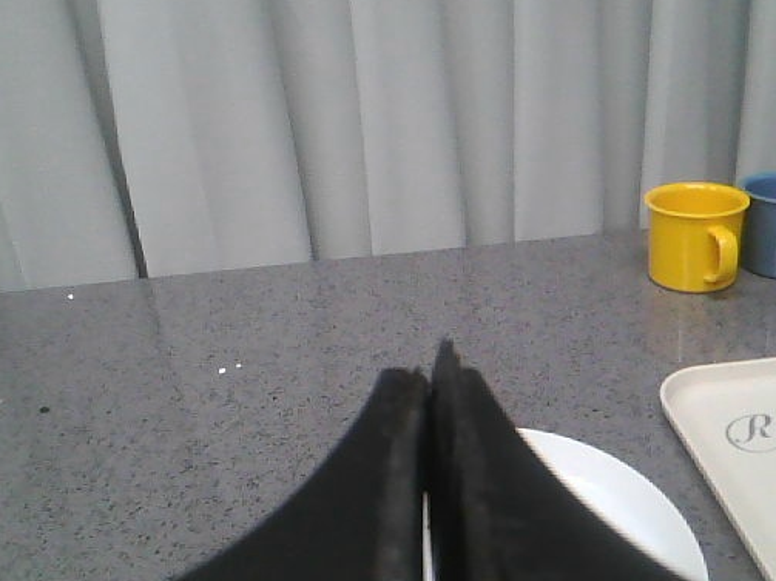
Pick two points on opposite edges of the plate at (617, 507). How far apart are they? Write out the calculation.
Physical size: about 10.9 cm
Edge pixels: (539, 430), (706, 563)
Size in the image = sqrt((706 - 539)^2 + (563 - 430)^2) = 213 px
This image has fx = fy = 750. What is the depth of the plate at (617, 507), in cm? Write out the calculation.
Distance from the camera = focal length * physical size / size in the image = 750 * 10.9 / 213 = 38.4 cm
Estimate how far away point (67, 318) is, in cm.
64.5
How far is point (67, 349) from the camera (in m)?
0.59
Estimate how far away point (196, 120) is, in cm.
65.3
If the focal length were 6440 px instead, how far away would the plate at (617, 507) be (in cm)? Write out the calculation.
Distance from the camera = focal length * physical size / size in the image = 6440 * 10.9 / 213 = 329.6 cm
